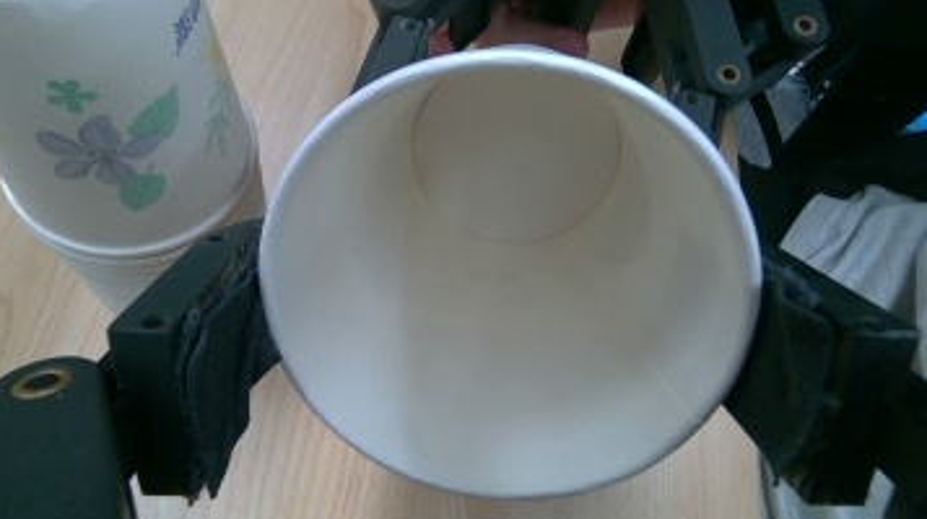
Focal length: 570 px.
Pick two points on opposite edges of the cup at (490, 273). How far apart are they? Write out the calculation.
True size ≈ 7.0 cm
Edge pixels: (260, 273), (759, 273)
Size in pixels = 759 - 260 = 499 px
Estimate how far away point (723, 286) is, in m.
0.08
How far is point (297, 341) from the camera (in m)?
0.09
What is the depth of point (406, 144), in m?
0.15
